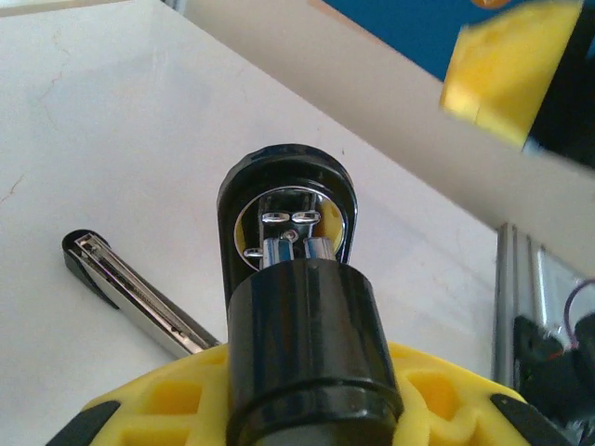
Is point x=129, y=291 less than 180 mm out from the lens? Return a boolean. false
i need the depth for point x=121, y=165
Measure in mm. 370
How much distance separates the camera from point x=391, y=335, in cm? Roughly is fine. 38
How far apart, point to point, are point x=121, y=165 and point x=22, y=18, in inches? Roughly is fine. 10
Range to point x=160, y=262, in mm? 322
